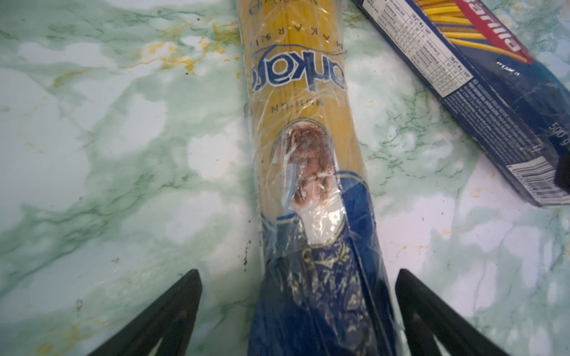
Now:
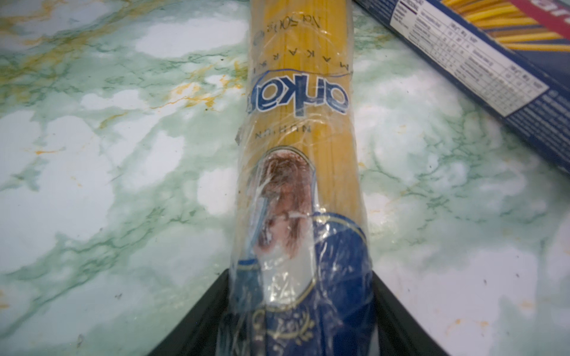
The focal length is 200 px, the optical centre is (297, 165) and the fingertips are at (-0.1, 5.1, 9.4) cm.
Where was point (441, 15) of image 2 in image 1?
[405, 5]
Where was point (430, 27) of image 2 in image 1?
[396, 14]
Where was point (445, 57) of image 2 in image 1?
[405, 44]
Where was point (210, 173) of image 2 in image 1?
[199, 139]
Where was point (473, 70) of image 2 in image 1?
[425, 57]
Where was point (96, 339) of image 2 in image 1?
[98, 301]
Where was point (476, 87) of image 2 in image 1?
[425, 72]
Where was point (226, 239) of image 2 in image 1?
[223, 200]
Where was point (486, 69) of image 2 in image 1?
[434, 57]
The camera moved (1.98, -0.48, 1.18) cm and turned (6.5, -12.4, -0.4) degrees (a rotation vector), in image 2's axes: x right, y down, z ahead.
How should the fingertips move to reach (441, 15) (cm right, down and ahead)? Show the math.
Same point in image 1: (405, 5)
Lens distortion: small
Without the rotation = (405, 5) rotated by (-6.5, 12.4, 0.4) degrees = (457, 20)
Shift in x = 457 − 441 = 16 px
Pixels from centre = 457 − 297 = 160 px
Depth = (focal length × move right − pixels from centre × move ahead) / shift = (200 × 1.98 − 160 × 1.18) / 16 = (396 − 188.8) / 16 = 207.2 / 16 = 12.9 cm
Right of the camera ≈ 9.3 cm
Down from the camera ≈ -9.1 cm
From the fingertips = (right, down, depth) − fingertips = (9.3, -9.1, 12.9) − (-0.1, 5.1, 9.4) = (9.4, -14.2, 3.5) cm
Between the fingers? no
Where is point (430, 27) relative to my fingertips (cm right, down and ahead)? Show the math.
Same point in image 1: (396, 14)
Lens distortion: small
Without the rotation = (396, 14) rotated by (-6.5, 12.4, 0.4) degrees = (447, 30)
Shift in x = 447 − 430 = 17 px
Pixels from centre = 447 − 297 = 150 px
Depth = (focal length × move right − pixels from centre × move ahead) / shift = (200 × 1.98 − 150 × 1.18) / 17 = (396 − 177) / 17 = 219 / 17 = 12.9 cm
Right of the camera ≈ 8.5 cm
Down from the camera ≈ -8.3 cm
From the fingertips = (right, down, depth) − fingertips = (8.5, -8.3, 12.9) − (-0.1, 5.1, 9.4) = (8.6, -13.4, 3.5) cm
Between the fingers? no
